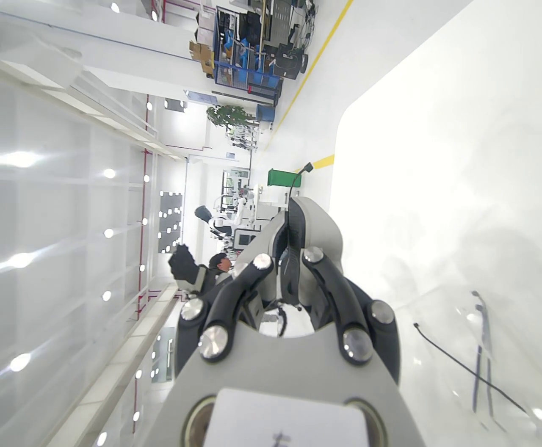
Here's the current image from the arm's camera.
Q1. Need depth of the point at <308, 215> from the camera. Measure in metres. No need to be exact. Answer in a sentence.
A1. As far as I can tell, the point at <308, 215> is 0.1 meters from the camera.

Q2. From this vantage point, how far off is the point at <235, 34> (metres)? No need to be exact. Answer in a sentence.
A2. The photo places the point at <235, 34> at a depth of 3.8 meters.

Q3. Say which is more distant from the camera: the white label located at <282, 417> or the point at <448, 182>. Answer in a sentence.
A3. Of the white label located at <282, 417> and the point at <448, 182>, the more distant from the viewpoint is the point at <448, 182>.

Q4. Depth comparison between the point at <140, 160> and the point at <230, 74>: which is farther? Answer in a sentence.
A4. In terms of distance to the camera, between the point at <140, 160> and the point at <230, 74> the larger belongs to the point at <140, 160>.

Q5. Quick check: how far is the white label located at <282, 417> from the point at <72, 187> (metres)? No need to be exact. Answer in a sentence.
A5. The point at <72, 187> lies at a distance from the white label located at <282, 417> of about 6.6 meters.

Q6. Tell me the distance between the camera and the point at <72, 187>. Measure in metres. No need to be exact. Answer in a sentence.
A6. The photo places the point at <72, 187> at a depth of 4.3 meters.

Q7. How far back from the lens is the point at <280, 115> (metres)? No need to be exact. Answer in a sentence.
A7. As far as I can tell, the point at <280, 115> is 4.3 meters from the camera.

